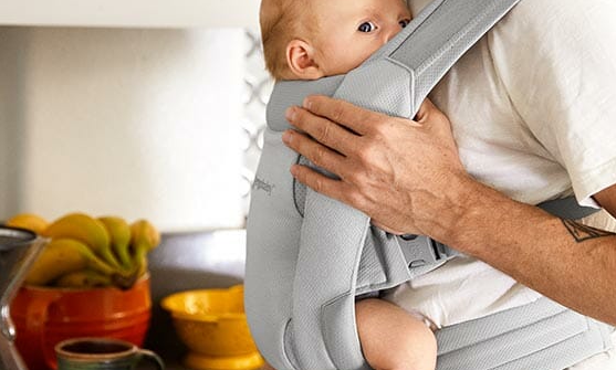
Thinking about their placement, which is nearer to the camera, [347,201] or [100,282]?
[347,201]

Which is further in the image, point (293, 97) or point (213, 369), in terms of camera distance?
point (213, 369)

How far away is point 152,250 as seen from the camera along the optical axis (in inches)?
92.8

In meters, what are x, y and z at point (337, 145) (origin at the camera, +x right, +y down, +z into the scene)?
(0.03, -0.04, 1.29)

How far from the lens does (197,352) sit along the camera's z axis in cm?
223

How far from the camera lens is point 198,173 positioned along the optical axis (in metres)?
2.42

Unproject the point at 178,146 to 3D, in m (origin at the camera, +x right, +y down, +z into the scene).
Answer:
(-0.23, -0.07, 2.40)

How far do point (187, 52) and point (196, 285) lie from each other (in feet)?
1.38

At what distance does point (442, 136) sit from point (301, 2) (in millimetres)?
224

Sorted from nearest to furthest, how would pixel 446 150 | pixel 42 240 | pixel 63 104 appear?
pixel 446 150 → pixel 42 240 → pixel 63 104

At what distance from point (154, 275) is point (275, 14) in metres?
1.06

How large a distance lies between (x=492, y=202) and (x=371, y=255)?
0.53 ft

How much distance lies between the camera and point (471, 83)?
1.26 m

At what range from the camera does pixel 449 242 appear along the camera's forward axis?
4.09 feet

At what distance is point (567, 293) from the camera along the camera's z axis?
3.92 feet

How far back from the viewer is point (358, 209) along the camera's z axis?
4.23ft

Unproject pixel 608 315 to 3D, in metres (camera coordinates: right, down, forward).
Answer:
(0.27, 0.12, 1.19)

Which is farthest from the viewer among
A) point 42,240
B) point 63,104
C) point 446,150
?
point 63,104

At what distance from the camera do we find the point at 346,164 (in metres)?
1.28

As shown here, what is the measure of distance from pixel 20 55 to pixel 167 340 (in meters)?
0.56

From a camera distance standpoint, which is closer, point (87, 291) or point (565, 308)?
point (565, 308)

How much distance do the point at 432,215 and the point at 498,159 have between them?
9 cm

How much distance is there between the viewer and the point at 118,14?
6.56 feet
